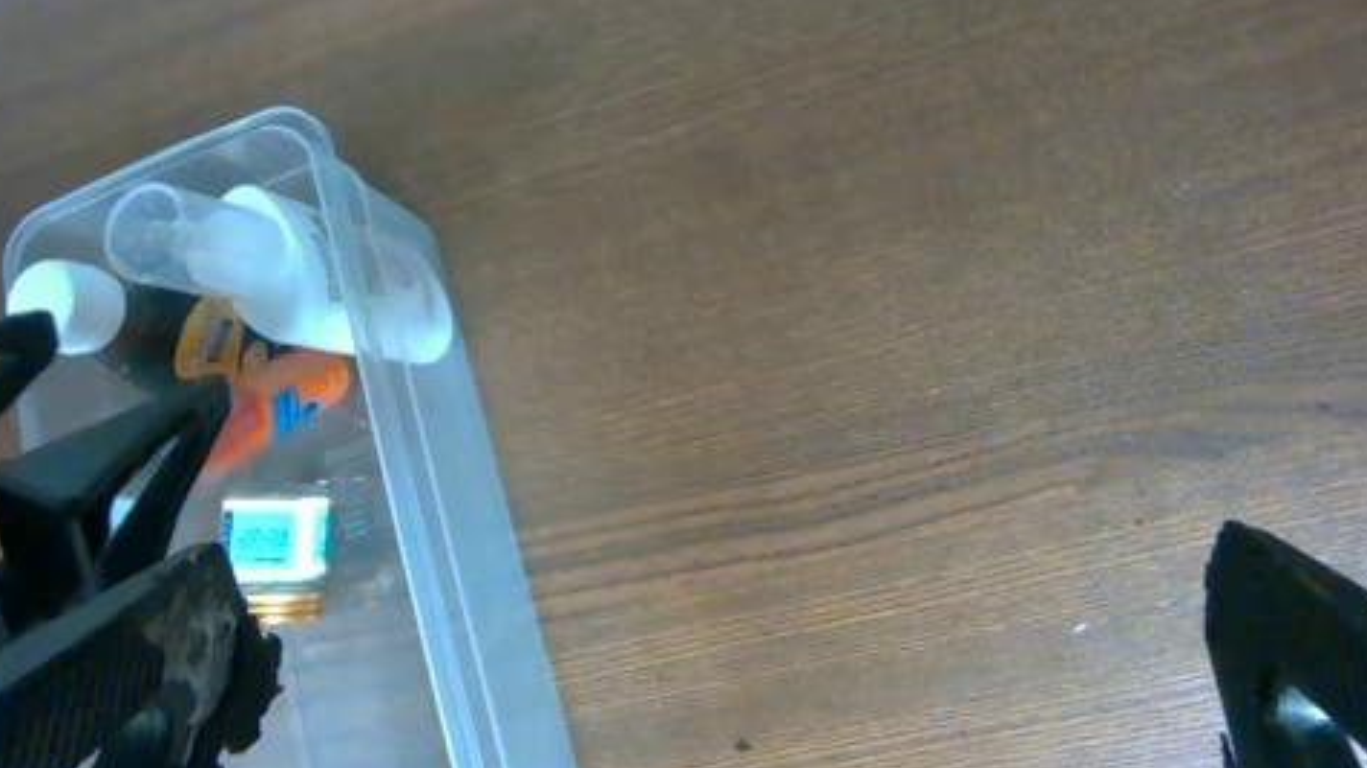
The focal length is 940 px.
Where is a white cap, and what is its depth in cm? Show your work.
Position in the image: (70, 289)
Opposite edges: (28, 268), (114, 335)
Apparent size = sqrt((114 - 28)^2 + (335 - 268)^2) = 109 px
Actual size: about 3.5 cm
Depth = focal length * actual size / apparent size = 940 * 3.5 / 109 = 30.2 cm
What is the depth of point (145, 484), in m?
0.24
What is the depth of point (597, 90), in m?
0.41
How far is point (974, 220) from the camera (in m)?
0.36
